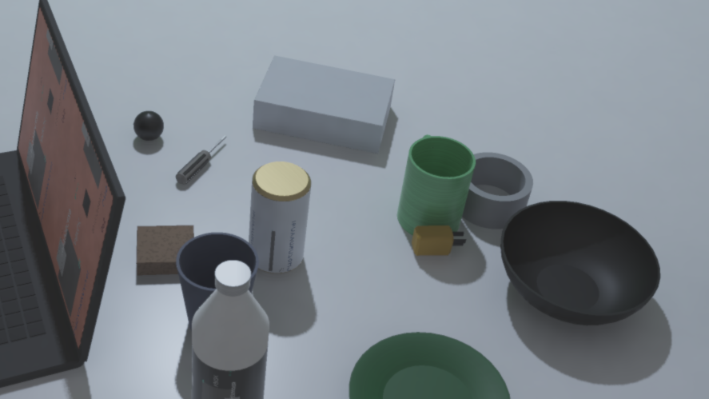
Let me check the distance from the charger near (435, 240) to the bottle near (229, 340). Give it in centimetres.
39 centimeters or so.
Which one is more distant from the lens: the ball near (148, 125) or the point at (477, 365)?
The ball near (148, 125) is more distant.
Kindly provide the distance between the point at (123, 321) and the can near (279, 215). Give it in centimetres.
Roughly 20 centimeters in a straight line.
Measure how far the ball near (148, 125) and the point at (408, 365) are from each other. Give it in centimetres.
Straight line: 48 centimeters.
Not the pixel distance, the real one: how far is the point at (477, 365) from the point at (16, 234)? Give it in centimetres.
About 54 centimeters apart.
